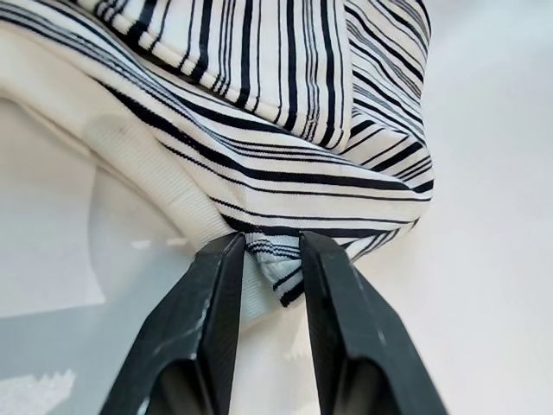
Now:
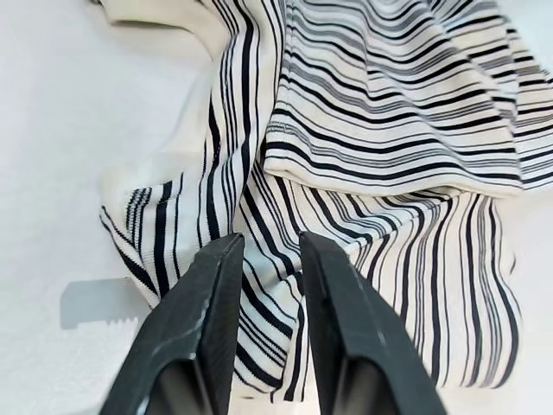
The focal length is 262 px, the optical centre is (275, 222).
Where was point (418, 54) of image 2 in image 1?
out of view
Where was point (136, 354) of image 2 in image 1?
on the gripper
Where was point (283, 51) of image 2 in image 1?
out of view
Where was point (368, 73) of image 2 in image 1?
out of view
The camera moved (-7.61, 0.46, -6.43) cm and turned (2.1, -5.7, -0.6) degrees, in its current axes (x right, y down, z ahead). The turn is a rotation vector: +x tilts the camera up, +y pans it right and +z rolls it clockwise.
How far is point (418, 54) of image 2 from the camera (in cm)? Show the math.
Same point in image 1: out of view, so can't triangulate
Estimated depth ≈ 18.6 cm
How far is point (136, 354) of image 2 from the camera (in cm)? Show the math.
Same point in image 1: it moves with the camera, so can't triangulate
Estimated depth ≈ 5.6 cm
